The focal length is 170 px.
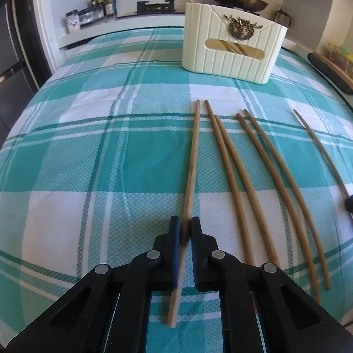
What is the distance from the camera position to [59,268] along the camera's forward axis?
100 mm

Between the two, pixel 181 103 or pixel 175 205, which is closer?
pixel 175 205

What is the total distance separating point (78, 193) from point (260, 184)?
169 mm

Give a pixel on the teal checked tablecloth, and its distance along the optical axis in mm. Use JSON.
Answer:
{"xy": [75, 162], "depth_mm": 151}

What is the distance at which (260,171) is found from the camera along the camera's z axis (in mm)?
151

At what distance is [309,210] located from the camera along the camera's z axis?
13.0 cm

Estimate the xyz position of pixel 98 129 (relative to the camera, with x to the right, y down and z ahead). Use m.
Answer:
(-0.090, -0.055, 0.174)

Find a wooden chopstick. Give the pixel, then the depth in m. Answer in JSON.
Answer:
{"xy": [192, 162], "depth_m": 0.151}

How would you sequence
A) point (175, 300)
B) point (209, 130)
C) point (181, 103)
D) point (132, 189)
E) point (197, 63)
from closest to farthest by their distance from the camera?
point (175, 300) < point (132, 189) < point (209, 130) < point (181, 103) < point (197, 63)

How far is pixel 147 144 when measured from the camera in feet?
0.53

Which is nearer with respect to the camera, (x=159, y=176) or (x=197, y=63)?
(x=159, y=176)

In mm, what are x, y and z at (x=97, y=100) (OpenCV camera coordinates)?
(-112, -108, 202)

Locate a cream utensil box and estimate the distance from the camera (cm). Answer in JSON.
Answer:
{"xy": [232, 58], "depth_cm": 20.7}

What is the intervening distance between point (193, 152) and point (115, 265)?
4.71 inches

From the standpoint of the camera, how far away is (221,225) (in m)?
0.12

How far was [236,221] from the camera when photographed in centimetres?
12.7

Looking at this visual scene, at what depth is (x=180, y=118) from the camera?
0.597 feet

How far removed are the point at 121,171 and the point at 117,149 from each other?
0.03m

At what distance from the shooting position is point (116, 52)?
30.8 centimetres

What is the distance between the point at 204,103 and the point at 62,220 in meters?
0.21
